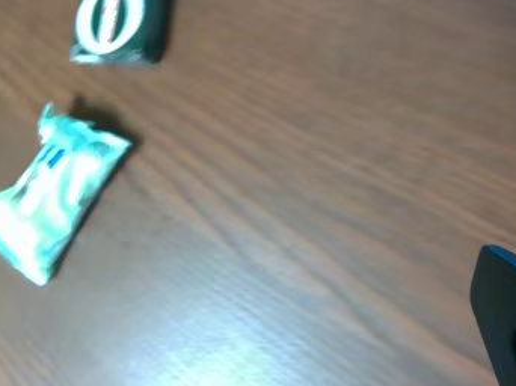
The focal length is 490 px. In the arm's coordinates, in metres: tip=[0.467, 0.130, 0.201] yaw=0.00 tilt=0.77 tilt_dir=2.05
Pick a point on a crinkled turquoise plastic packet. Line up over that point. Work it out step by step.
Crinkled turquoise plastic packet: at (27, 217)
Spot straight below the gripper: (357, 263)
Error right in the image: about -0.214 m
Error up in the image: about 0.026 m
Image right, in the arm's axes = (cos(yaw), sin(yaw)) = (cos(0.00), sin(0.00)) = (1.000, 0.000)
Image up, in the arm's axes = (-sin(yaw), cos(yaw)) = (0.000, 1.000)
Move = error right * image right + error up * image up = -0.214 * (1.000, 0.000) + 0.026 * (0.000, 1.000) = (-0.214, 0.026) m
New position = tip + move = (0.467, 0.130) + (-0.214, 0.026) = (0.253, 0.156) m
Distance to move = sqrt((-0.214)^2 + 0.026^2) = 0.216 m
Lined up before the move (within 0.02 m)? 0.216 >= 0.02, so no
